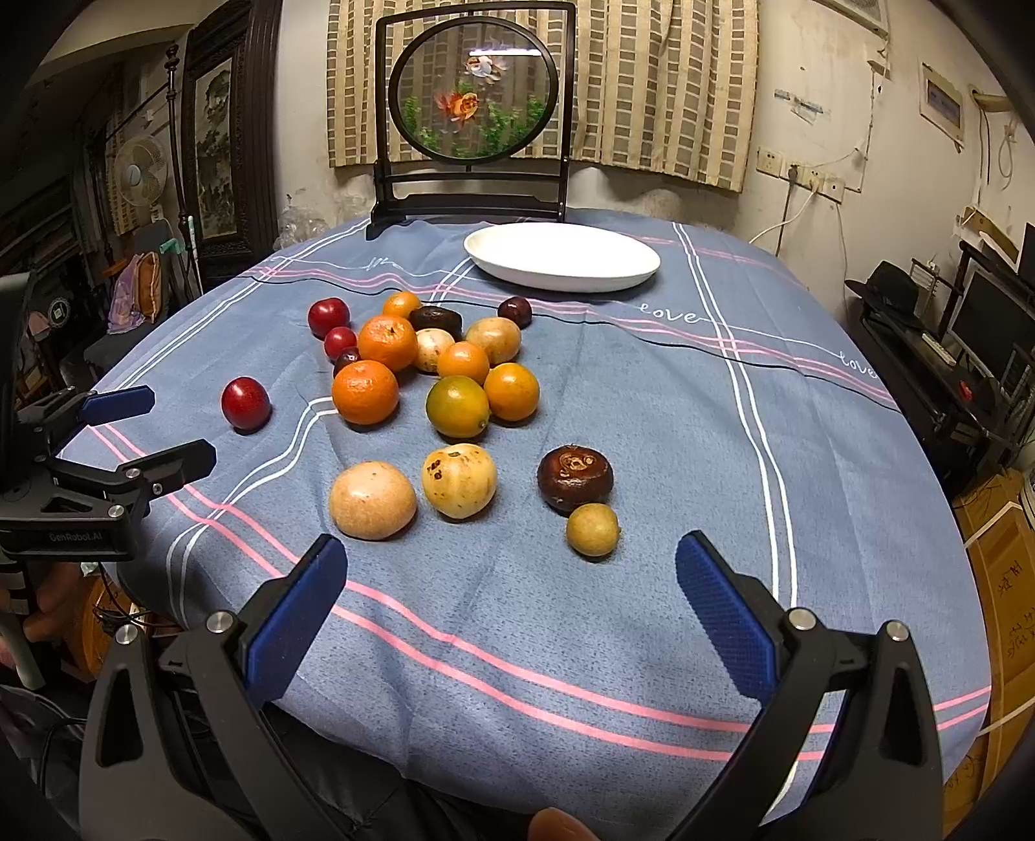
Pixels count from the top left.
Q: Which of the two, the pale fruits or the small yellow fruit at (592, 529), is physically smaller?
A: The small yellow fruit
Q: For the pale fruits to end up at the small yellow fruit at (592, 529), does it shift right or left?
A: Right
